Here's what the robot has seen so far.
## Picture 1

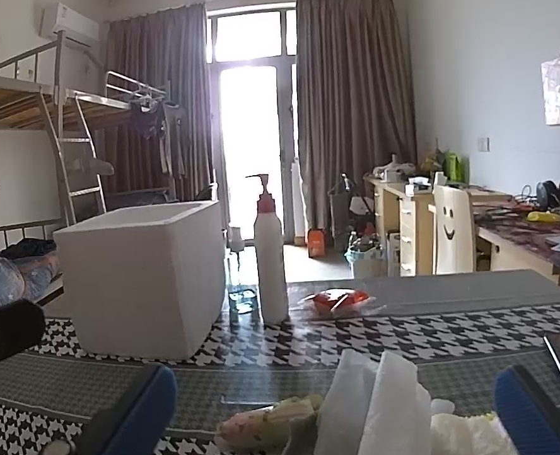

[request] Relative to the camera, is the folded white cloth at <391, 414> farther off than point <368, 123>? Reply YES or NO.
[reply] NO.
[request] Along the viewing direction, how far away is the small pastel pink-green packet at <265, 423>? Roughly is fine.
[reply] Around 253 mm.
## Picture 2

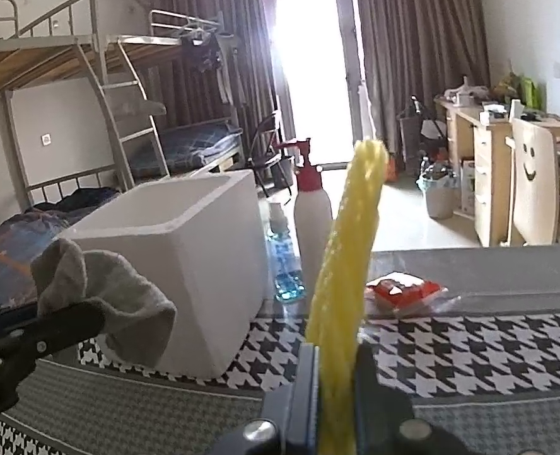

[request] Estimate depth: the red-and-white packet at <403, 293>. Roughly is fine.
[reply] I'd estimate 398 mm.
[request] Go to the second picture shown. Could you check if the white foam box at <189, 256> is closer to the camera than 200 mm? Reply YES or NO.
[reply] NO.
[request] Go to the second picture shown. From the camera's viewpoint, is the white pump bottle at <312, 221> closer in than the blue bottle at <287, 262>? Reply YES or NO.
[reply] YES.
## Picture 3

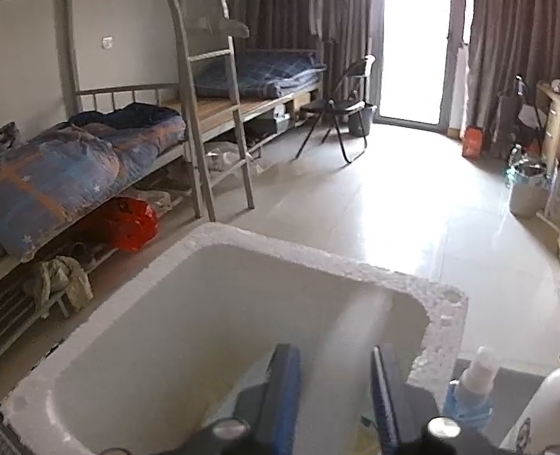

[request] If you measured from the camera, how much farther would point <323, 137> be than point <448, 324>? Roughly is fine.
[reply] My estimate is 3152 mm.
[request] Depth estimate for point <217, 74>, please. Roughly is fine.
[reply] About 3011 mm.
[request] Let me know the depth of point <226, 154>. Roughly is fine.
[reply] Around 2254 mm.
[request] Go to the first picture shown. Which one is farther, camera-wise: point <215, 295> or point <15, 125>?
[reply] point <15, 125>
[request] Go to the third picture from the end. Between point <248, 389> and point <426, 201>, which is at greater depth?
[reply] point <426, 201>
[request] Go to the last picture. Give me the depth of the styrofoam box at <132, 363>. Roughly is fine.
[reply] The styrofoam box at <132, 363> sits about 198 mm away.
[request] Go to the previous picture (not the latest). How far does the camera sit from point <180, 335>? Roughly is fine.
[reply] About 345 mm from the camera.
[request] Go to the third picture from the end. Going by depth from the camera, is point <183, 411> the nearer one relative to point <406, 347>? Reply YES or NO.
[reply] YES.
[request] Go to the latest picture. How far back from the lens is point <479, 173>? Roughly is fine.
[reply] 2610 mm, roughly.
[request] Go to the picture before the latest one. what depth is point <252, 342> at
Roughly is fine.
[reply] 408 mm.
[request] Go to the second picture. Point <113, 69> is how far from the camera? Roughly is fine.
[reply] Approximately 3086 mm.
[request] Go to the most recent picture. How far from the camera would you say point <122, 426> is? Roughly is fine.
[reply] Maybe 189 mm.
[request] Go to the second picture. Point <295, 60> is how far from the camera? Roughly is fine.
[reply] Maybe 3733 mm.
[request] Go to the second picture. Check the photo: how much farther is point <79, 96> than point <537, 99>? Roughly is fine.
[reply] Roughly 897 mm farther from the camera.
